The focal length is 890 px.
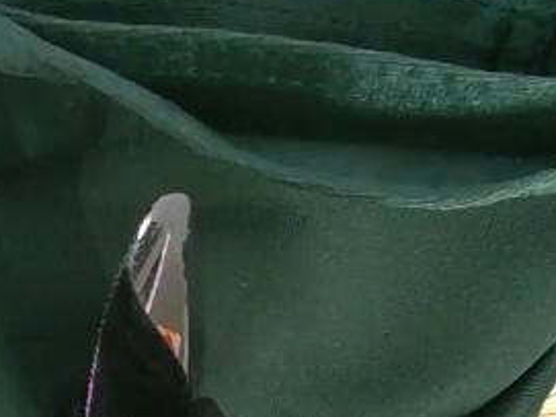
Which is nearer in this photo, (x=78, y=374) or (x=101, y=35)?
(x=101, y=35)

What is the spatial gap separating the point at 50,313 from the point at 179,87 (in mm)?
44

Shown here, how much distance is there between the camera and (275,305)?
0.457 ft

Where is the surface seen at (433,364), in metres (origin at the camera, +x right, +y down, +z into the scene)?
(0.024, 0.025, 0.145)

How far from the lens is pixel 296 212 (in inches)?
5.14

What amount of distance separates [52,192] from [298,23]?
43 mm

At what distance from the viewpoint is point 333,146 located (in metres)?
0.132

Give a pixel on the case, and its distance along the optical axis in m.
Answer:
(292, 280), 0.137 m

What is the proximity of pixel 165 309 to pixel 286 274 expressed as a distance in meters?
0.019

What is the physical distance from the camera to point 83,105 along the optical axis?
125 millimetres

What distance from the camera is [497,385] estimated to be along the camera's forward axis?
0.151 metres

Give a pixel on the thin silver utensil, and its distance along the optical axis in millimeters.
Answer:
(152, 321), 132 millimeters

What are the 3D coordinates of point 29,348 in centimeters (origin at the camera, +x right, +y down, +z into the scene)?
(-4.2, 2.4, 14.5)

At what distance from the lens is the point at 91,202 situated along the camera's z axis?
0.133 m

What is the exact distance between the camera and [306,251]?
0.134m

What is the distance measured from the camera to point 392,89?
12.7 centimetres

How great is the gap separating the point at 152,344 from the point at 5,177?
0.111 ft
